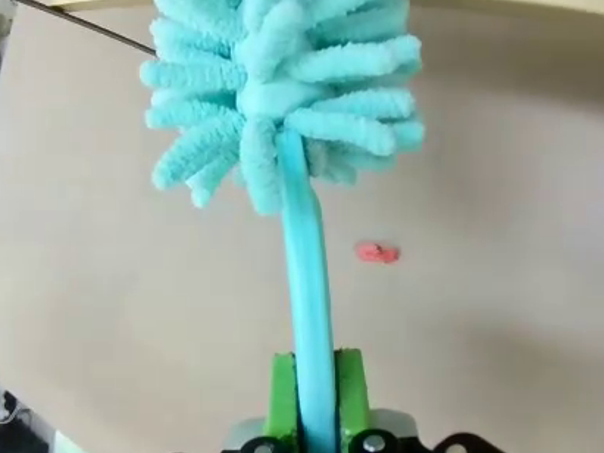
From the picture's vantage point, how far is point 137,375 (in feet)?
1.380

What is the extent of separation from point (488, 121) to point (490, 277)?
0.089 m

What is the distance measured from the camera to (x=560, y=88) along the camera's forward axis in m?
0.273

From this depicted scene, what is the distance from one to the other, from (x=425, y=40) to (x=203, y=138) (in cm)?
22.9

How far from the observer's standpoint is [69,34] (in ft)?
1.608

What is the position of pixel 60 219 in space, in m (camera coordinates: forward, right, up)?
(0.478, -0.231, 0.006)

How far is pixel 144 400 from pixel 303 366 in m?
0.346

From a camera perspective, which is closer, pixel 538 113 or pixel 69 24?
pixel 538 113

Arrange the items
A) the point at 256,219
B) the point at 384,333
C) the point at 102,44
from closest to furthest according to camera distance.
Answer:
the point at 384,333, the point at 256,219, the point at 102,44

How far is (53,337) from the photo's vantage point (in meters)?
0.477

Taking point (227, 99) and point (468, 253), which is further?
point (468, 253)

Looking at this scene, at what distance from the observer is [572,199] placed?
27.0 centimetres

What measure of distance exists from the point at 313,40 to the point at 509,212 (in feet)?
0.657

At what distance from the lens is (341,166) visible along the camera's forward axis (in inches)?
5.29

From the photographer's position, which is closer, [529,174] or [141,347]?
[529,174]

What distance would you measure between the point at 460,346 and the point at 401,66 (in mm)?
214

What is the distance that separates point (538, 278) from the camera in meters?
0.278

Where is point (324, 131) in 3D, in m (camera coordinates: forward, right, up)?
(0.124, 0.005, 0.022)

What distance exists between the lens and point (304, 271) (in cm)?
11.9

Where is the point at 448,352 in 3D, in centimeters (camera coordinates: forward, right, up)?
(30.1, 8.7, -7.3)

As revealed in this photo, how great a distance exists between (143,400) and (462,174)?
30.7 cm

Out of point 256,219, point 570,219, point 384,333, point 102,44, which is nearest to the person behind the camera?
point 570,219

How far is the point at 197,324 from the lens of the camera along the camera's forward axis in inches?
15.43
